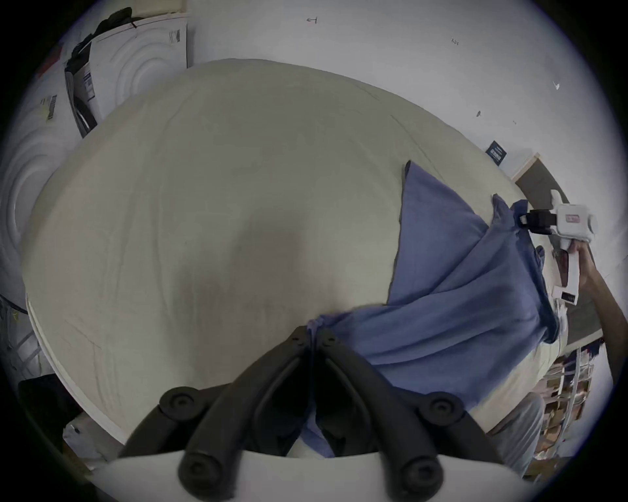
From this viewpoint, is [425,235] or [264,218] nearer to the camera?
[264,218]

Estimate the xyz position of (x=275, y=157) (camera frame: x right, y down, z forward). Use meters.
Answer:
(-0.042, -0.101, 0.179)

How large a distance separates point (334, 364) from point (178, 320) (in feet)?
0.350

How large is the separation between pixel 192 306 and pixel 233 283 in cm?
3.5

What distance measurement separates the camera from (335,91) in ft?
1.161

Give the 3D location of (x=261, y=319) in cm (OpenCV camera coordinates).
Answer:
(-3.6, 4.5, 11.5)

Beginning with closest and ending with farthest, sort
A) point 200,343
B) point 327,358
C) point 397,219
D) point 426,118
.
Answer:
point 327,358 → point 200,343 → point 397,219 → point 426,118

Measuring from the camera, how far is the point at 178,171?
0.481 feet

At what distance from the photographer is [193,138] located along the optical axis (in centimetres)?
17.2

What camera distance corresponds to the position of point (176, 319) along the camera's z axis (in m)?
0.100

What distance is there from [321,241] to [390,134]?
0.906ft

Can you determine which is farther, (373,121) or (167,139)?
(373,121)

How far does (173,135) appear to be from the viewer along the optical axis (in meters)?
0.169

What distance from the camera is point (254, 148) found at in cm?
17.9

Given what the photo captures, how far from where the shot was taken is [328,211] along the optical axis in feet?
0.529

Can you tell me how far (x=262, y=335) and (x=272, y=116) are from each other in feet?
0.916

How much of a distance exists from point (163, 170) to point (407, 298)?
0.282m

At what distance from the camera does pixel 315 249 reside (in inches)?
5.63

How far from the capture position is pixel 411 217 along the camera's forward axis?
0.188 metres

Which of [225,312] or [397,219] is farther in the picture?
[397,219]

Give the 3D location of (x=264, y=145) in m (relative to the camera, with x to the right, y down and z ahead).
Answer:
(-0.057, -0.121, 0.184)

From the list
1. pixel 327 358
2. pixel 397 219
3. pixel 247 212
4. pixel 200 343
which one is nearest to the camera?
pixel 327 358

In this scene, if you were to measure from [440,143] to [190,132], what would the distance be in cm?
53.8
